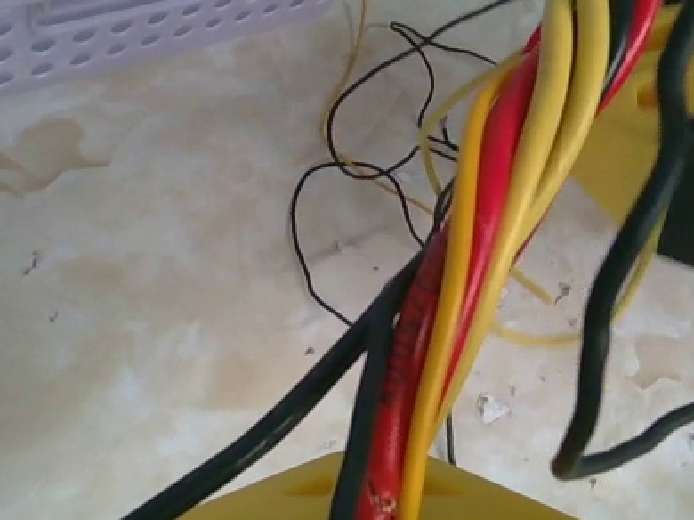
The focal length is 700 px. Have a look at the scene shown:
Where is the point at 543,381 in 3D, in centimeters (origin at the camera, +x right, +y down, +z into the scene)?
(9.3, 5.7, 33.0)

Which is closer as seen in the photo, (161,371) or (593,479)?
(161,371)

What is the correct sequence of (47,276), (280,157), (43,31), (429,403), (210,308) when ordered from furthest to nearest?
(280,157)
(210,308)
(47,276)
(43,31)
(429,403)

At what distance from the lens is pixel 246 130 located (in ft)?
1.024

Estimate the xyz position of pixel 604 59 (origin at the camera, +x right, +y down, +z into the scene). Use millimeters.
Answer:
(24, -19, 64)

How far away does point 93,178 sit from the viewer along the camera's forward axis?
277 millimetres

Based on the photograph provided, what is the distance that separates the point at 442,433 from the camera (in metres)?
0.300

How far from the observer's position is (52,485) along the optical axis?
0.777 feet

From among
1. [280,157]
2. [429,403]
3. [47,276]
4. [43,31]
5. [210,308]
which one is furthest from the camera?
[280,157]

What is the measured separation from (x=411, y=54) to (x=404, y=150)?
0.060 m

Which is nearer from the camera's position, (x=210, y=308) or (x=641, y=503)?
(x=210, y=308)

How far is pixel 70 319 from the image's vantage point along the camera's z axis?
257mm

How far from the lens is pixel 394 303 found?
6.5cm

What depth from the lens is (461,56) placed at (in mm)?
383

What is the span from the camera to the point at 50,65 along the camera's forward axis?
10.29 inches

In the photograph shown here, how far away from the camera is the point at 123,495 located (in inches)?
9.62

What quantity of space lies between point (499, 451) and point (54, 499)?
179 mm

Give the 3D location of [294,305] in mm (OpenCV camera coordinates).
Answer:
(-22, 19, 293)

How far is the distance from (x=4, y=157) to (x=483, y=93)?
0.247 metres

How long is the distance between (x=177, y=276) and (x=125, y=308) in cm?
2.3

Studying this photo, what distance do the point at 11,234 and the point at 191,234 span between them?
66 mm

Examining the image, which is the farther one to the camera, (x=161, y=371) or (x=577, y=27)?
(x=161, y=371)

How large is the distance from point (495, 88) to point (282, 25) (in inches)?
11.47
